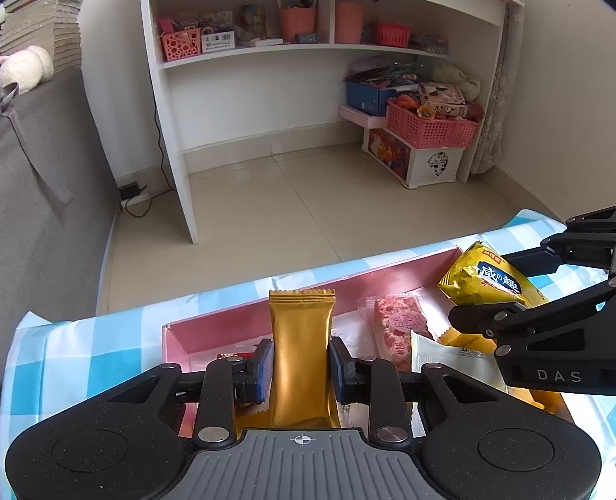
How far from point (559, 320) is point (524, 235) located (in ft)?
1.050

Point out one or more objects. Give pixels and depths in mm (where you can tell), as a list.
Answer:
- shallow pink cardboard box [366, 287]: 241 mm
- slim gold foil bar wrapper [301, 349]: 143 mm
- blue-and-white checked tablecloth [79, 349]: 212 mm
- pink-speckled clear-wrapped bar [399, 331]

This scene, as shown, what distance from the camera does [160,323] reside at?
9.50 inches

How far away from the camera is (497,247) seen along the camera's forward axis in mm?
318

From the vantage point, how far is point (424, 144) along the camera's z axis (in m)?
0.877

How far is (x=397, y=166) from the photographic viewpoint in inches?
40.30

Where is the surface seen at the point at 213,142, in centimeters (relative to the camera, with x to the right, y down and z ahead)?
(-34.5, -39.9, 103.3)

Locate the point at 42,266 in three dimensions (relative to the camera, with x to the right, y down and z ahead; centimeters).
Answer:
(-44.4, 1.7, 36.4)

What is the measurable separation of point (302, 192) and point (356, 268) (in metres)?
0.713

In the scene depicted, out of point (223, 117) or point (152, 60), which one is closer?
point (152, 60)

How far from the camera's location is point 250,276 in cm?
71.4

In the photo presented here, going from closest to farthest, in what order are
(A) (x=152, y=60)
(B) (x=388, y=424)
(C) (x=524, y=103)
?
(B) (x=388, y=424)
(A) (x=152, y=60)
(C) (x=524, y=103)

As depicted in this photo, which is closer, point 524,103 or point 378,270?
point 378,270

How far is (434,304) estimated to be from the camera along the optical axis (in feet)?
0.838

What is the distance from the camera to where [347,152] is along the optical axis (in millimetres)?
1175

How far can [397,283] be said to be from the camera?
0.824 feet

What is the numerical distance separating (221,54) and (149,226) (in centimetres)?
54.6

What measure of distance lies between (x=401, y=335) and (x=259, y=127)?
105.1cm
